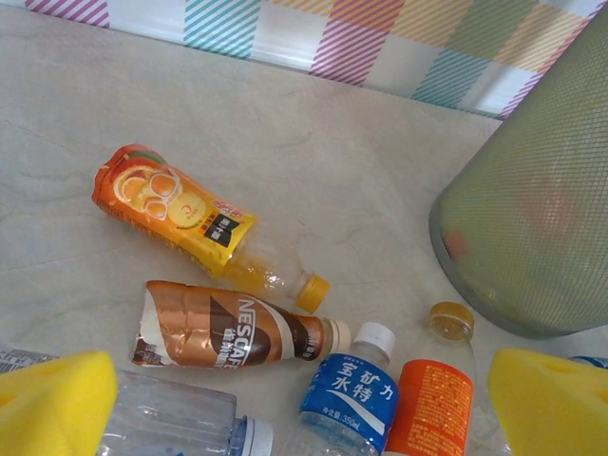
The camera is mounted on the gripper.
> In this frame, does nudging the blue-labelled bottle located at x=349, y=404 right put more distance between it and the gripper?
yes
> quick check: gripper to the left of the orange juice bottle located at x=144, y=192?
no
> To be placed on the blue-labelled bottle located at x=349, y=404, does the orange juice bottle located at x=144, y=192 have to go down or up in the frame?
down
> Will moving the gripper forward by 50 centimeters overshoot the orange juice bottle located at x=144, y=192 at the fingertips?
yes
